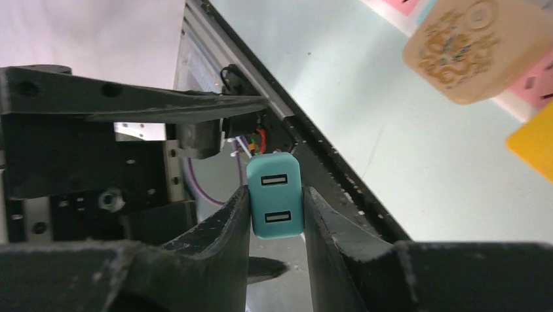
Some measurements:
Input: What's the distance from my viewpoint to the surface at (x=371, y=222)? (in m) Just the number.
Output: 0.344
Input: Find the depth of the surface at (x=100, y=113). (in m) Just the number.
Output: 0.141
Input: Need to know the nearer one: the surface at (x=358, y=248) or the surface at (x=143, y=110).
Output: surface at (x=358, y=248)
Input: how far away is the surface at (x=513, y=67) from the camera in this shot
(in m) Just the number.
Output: 0.147
